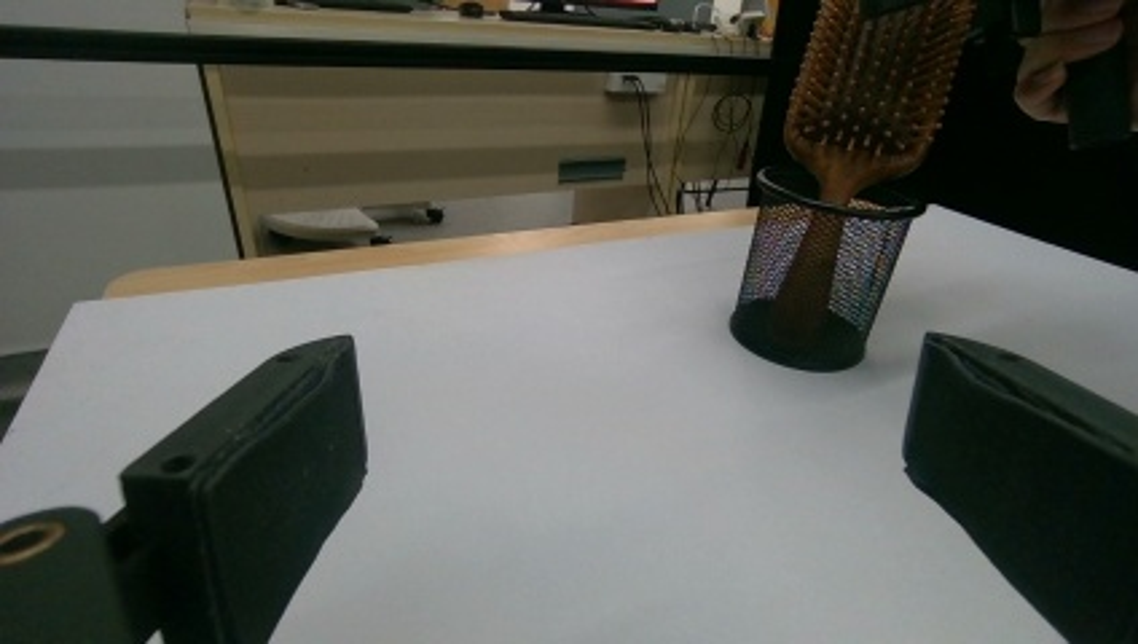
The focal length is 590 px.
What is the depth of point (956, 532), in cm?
23.3
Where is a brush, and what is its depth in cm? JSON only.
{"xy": [878, 63], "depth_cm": 32.7}
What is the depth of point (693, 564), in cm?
21.2
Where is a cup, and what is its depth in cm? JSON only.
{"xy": [822, 253], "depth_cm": 30.6}
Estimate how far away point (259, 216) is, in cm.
132.6
